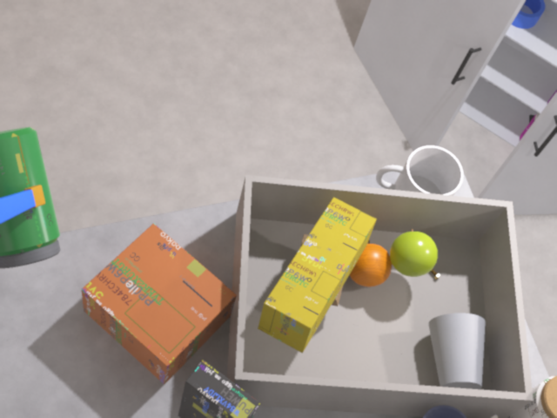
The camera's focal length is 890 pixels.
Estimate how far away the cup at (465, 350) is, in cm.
125.3
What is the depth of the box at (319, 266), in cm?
128.2
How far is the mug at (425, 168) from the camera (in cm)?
139.7
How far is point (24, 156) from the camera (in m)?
0.993
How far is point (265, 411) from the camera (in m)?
1.250
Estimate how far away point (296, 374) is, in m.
1.278
